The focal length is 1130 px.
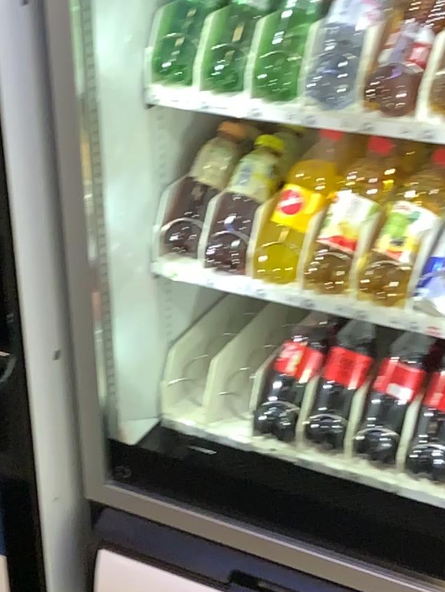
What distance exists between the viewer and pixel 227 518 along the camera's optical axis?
1.60 m

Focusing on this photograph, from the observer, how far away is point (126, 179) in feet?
5.32

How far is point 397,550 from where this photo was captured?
1.52m

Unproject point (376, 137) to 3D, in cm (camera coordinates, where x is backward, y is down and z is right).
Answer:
(-159, -22, 22)

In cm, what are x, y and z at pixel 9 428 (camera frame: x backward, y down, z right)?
(-154, 18, -29)

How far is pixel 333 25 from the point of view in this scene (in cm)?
147

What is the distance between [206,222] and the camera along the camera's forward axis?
166 cm

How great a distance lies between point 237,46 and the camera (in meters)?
1.52

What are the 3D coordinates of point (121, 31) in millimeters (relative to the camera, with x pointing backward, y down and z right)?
(-1522, -362, -139)

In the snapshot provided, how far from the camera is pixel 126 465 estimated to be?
1.67 m

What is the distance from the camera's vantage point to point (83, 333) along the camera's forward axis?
163 centimetres

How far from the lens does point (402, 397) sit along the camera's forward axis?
1733 mm

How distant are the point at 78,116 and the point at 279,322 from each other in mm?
612
